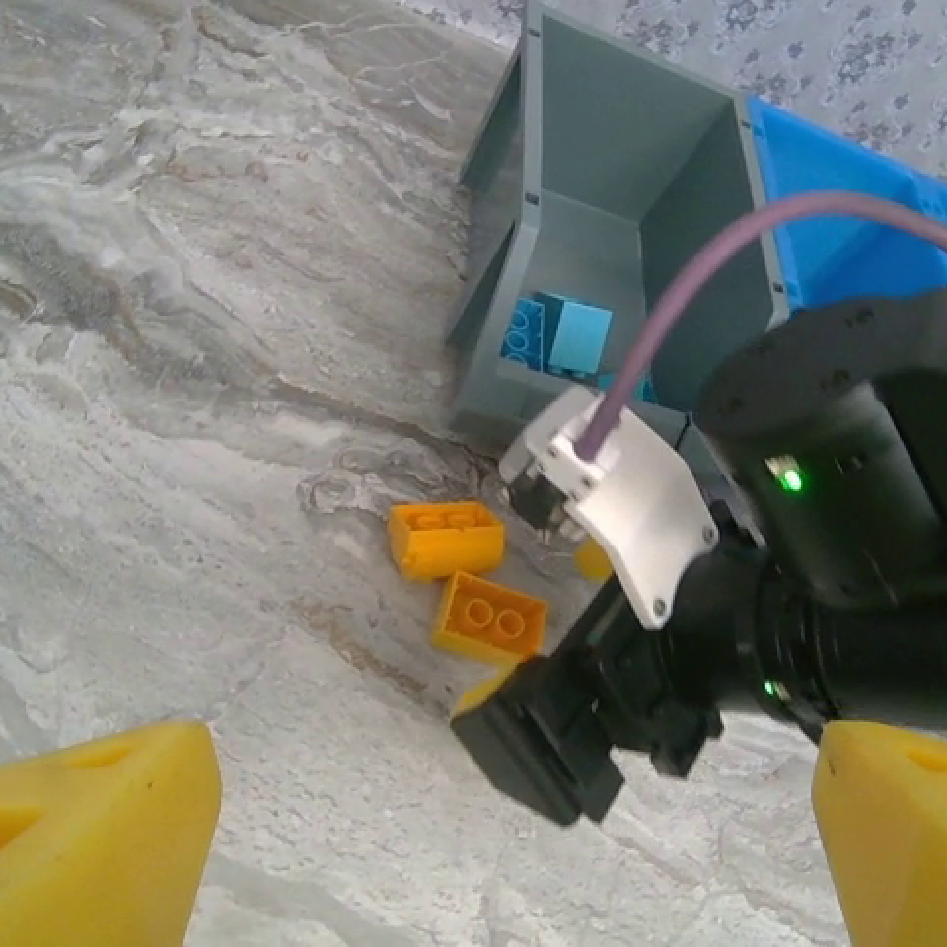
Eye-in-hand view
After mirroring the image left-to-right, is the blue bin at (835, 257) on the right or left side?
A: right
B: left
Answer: B
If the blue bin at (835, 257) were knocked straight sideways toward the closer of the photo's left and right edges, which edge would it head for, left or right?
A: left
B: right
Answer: B
